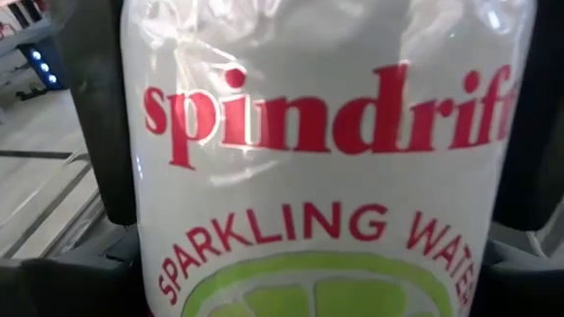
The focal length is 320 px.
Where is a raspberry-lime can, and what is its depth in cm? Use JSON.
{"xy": [325, 155], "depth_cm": 4.8}
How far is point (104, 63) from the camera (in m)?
0.061
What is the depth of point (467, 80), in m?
0.047
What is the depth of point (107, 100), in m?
0.064
